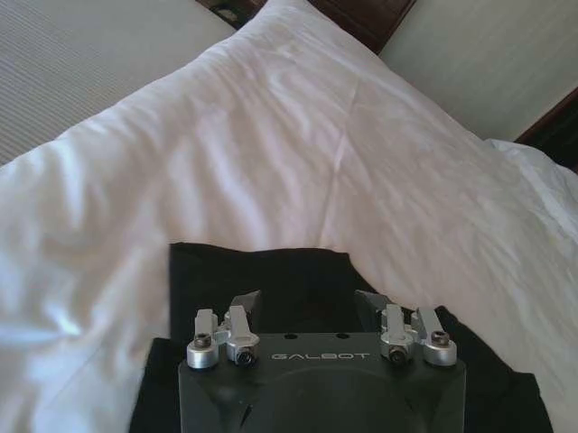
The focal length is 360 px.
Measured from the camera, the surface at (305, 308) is 34.7cm away.
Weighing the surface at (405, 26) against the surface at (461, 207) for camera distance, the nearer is the surface at (461, 207).
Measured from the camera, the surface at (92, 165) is 33.4cm away.
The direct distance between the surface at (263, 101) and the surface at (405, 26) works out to 278.9cm.
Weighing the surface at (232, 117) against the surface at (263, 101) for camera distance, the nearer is the surface at (232, 117).
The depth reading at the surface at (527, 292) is 64.6cm.
